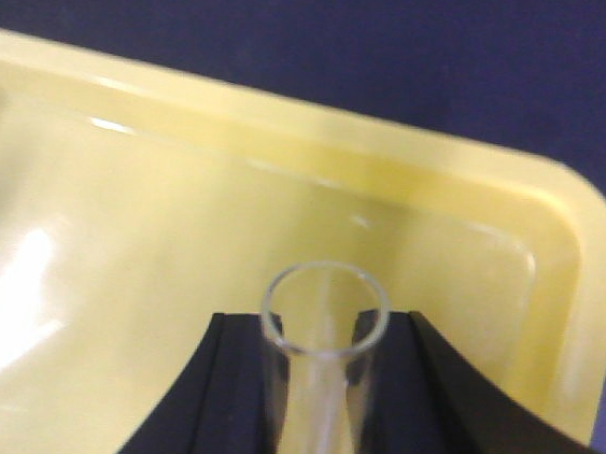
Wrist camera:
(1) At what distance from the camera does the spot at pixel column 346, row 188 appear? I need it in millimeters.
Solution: 237 mm
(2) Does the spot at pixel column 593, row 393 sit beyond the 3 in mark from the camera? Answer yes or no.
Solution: yes
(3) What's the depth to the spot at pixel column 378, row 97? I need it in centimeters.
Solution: 24.9 cm
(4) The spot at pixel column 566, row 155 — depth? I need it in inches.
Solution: 8.8 in
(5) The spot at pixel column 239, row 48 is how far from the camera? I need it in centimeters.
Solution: 27.5 cm
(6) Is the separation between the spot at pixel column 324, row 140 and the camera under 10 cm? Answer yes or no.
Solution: no
